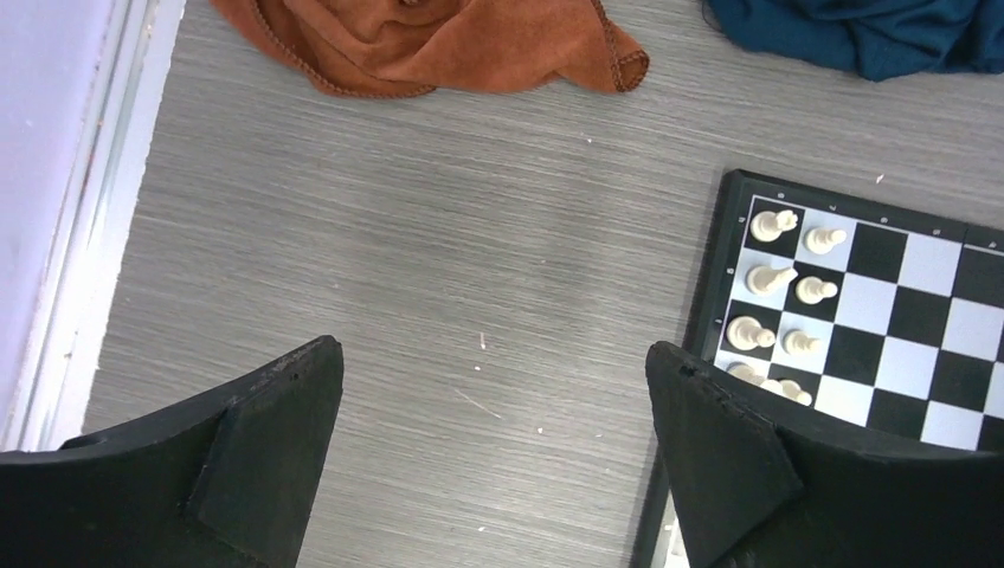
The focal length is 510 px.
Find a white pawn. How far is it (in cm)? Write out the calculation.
Position in the image: (772, 224)
Opposite edges: (750, 228), (796, 223)
Size in the image = sqrt((796 - 750)^2 + (228 - 223)^2) = 46 px
Real size: about 2.7 cm
Depth = focal length * real size / size in the image = 510 * 2.7 / 46 = 29.9 cm
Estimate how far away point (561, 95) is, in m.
0.33
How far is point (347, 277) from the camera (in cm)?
32.9
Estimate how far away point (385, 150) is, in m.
0.33
